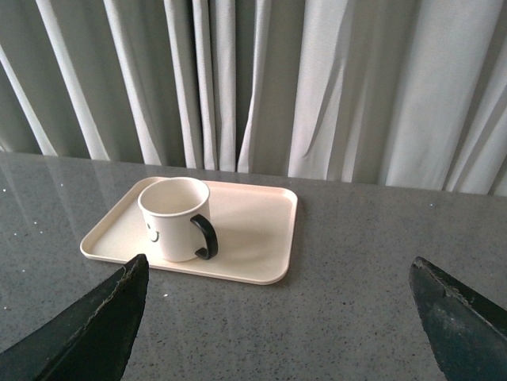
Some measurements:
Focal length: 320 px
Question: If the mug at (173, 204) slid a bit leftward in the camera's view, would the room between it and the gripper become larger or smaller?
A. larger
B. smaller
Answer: A. larger

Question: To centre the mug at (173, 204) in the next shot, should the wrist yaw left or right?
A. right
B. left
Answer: B. left

